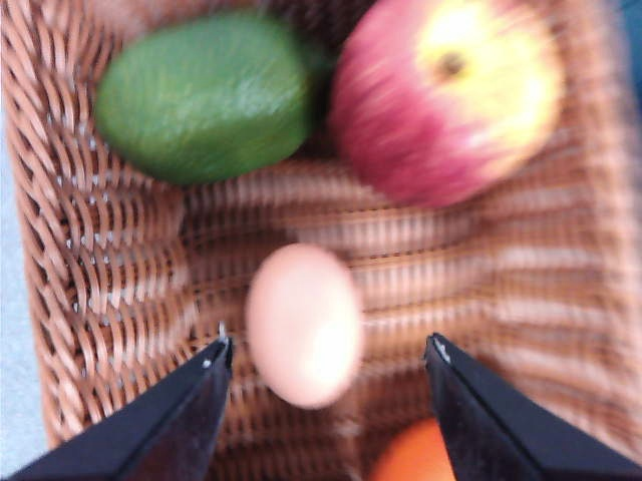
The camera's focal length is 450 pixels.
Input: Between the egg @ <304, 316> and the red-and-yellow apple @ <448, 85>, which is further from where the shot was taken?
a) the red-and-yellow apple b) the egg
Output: b
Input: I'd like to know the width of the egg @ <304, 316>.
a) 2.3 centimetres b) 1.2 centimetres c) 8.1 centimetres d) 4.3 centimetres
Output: d
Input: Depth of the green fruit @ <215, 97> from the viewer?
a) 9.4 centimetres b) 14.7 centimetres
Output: b
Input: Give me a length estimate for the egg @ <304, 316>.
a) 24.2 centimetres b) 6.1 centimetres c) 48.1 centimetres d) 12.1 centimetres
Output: b
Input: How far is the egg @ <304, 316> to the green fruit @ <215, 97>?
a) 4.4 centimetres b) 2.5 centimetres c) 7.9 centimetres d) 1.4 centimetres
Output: c
